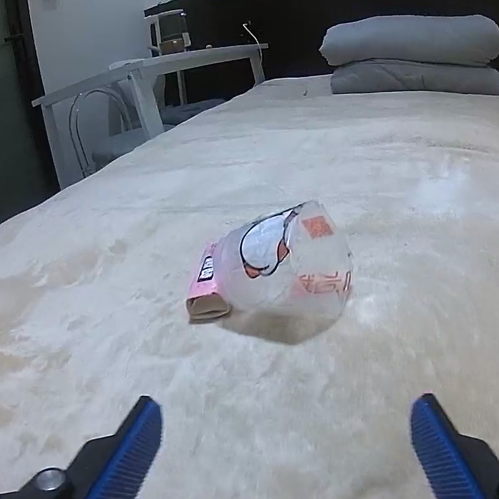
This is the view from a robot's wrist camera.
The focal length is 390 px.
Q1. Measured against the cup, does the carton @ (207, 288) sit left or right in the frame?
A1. left

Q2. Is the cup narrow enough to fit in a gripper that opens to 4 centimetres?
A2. nope

